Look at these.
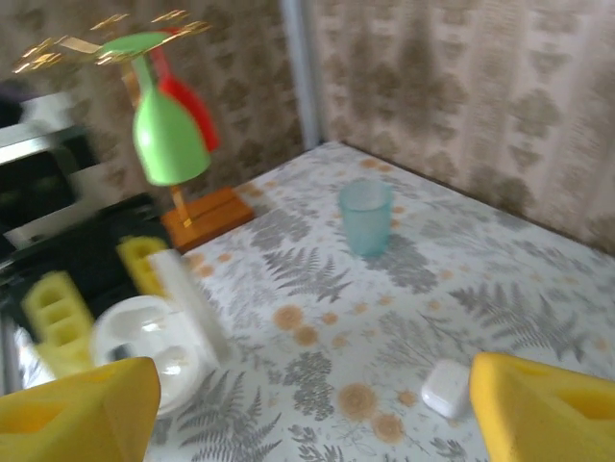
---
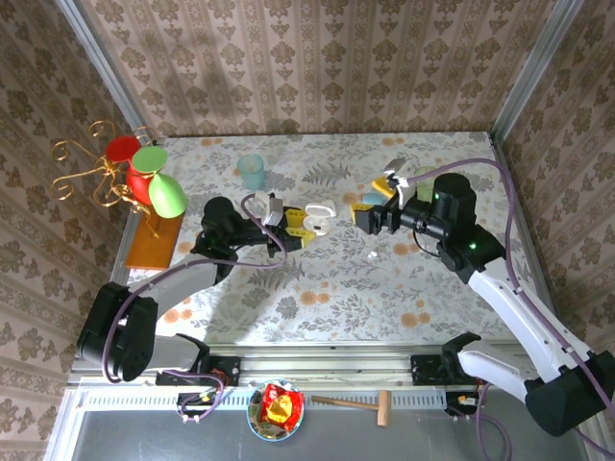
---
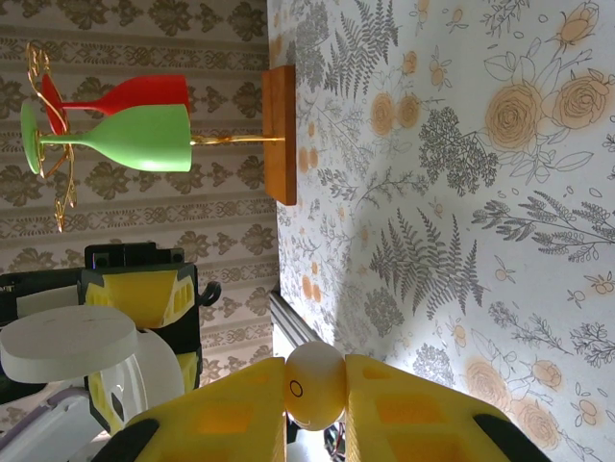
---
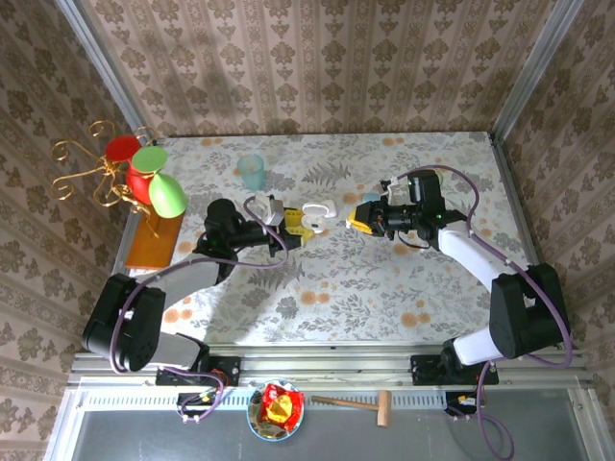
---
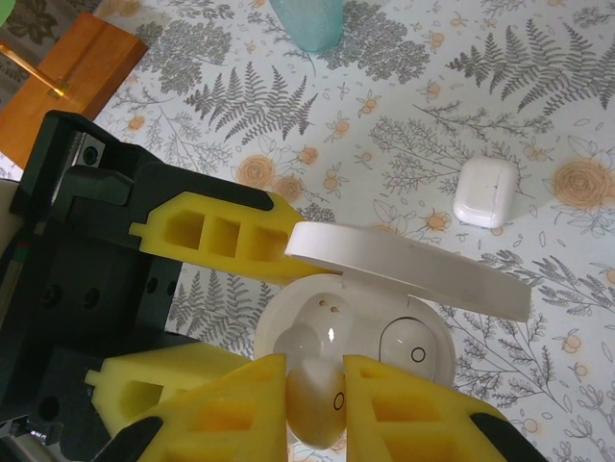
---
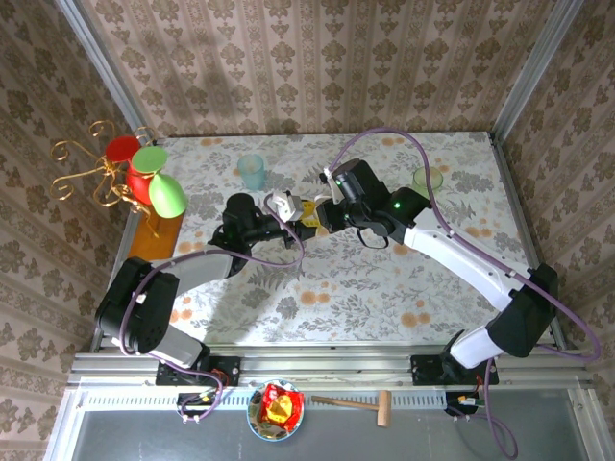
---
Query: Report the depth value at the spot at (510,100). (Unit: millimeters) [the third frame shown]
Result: 234
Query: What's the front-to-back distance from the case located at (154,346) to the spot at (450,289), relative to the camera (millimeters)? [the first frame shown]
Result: 336
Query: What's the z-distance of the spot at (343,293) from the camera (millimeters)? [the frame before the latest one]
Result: 99
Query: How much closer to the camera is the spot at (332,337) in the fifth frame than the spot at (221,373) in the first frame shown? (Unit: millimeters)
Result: 360
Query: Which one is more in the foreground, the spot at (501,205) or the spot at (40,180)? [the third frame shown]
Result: spot at (501,205)
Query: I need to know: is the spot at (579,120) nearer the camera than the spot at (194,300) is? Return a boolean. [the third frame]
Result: True
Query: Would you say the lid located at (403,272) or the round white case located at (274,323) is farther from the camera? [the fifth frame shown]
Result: round white case
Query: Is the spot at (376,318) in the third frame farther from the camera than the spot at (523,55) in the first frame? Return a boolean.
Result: False
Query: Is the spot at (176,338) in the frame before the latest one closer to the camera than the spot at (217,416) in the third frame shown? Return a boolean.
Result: False
